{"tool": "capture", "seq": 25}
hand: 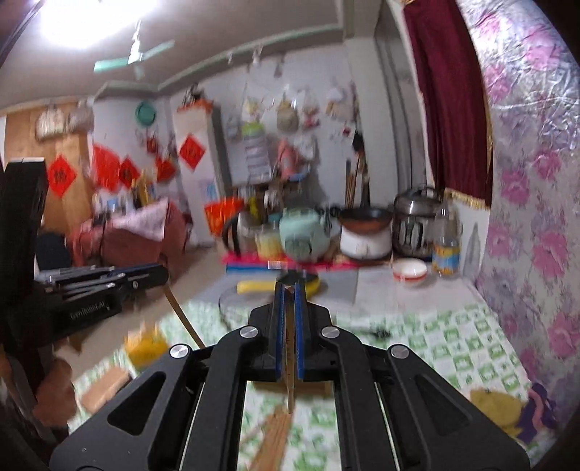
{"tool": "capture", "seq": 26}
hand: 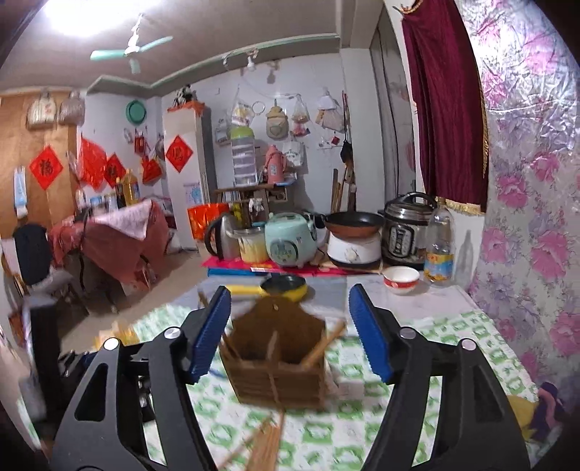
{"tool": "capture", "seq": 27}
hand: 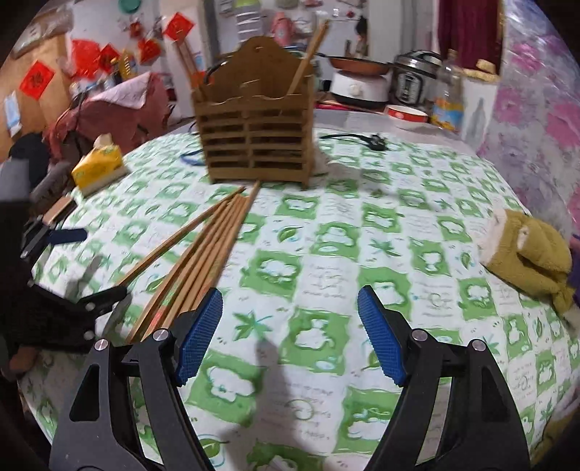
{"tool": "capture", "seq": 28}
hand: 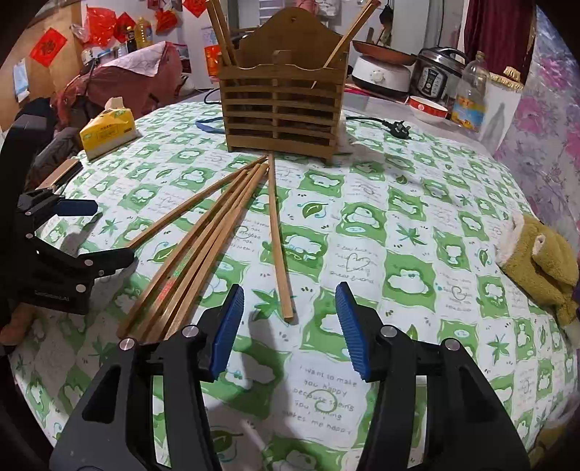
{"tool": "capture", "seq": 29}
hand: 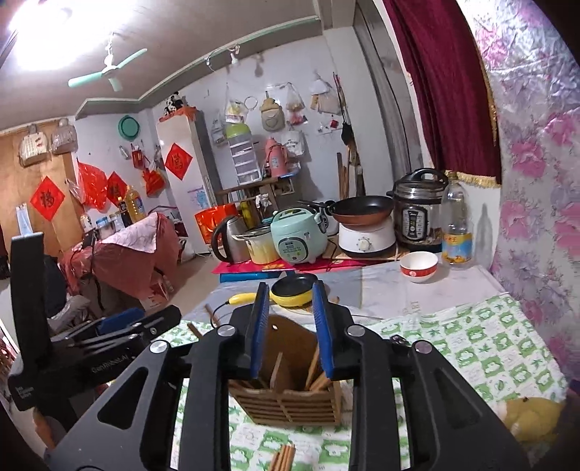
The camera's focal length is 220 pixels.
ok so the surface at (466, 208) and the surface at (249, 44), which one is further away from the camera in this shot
The surface at (249, 44).
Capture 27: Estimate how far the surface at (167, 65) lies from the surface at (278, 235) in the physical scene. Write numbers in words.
Three hundred thirteen centimetres.
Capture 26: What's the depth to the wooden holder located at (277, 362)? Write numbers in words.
Twenty-six centimetres.
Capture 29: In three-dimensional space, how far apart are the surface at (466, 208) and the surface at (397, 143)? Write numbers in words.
One hundred sixty-five centimetres.
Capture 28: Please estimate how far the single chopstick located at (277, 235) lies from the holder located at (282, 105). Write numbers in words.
Fifteen centimetres.
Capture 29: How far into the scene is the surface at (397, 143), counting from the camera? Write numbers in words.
One hundred eighty-nine centimetres.
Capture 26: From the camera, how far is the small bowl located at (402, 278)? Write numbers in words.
Sixty-two centimetres.
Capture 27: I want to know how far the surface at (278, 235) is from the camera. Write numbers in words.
Twenty-one centimetres.
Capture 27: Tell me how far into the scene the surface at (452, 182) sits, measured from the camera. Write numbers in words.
Twenty-eight centimetres.
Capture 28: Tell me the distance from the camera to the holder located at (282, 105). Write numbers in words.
Twenty-two centimetres.
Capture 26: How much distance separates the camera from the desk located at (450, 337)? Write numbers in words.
Thirty-six centimetres.
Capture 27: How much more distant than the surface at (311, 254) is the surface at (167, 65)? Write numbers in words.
One hundred seventy-two centimetres.
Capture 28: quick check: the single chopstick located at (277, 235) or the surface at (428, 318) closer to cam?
The surface at (428, 318).
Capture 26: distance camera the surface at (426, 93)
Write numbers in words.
Seventy-three centimetres.
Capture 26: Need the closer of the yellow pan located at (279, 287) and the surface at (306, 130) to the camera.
The yellow pan located at (279, 287).
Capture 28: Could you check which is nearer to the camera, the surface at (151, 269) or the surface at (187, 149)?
The surface at (151, 269).
